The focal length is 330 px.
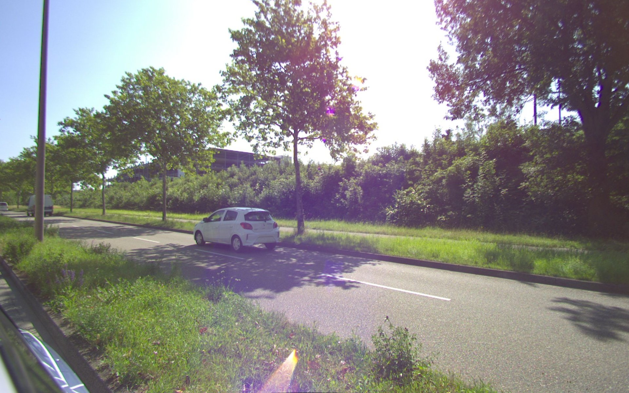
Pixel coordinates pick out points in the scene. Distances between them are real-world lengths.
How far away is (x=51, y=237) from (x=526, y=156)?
25682mm

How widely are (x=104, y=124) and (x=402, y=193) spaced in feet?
69.0

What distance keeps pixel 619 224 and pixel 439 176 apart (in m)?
10.6

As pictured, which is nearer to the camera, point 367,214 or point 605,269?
point 605,269

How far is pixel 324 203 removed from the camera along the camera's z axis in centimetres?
2906

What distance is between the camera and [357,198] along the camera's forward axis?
83.6 ft

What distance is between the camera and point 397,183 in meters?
26.8

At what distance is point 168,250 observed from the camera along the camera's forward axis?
1148cm

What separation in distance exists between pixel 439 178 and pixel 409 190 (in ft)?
11.0

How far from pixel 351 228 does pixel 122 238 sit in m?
12.8

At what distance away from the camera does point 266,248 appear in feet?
32.4

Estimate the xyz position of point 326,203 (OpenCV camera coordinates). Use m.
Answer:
(1.46, 0.72, 28.61)

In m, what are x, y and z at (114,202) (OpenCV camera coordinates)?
(-37.88, 1.28, 63.48)

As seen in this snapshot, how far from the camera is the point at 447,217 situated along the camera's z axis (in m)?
21.2

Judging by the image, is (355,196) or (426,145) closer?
(355,196)

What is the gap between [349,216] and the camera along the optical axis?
25908 millimetres

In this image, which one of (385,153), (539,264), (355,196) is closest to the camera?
(539,264)

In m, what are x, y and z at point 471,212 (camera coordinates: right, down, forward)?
(10.52, 1.10, 21.18)

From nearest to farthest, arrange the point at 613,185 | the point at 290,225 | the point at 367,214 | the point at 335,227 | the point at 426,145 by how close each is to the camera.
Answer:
1. the point at 290,225
2. the point at 613,185
3. the point at 335,227
4. the point at 367,214
5. the point at 426,145

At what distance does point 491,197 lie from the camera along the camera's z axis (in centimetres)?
2014

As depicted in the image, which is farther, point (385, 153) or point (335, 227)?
point (385, 153)

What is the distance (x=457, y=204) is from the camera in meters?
21.9

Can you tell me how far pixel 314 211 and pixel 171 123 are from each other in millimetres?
13398
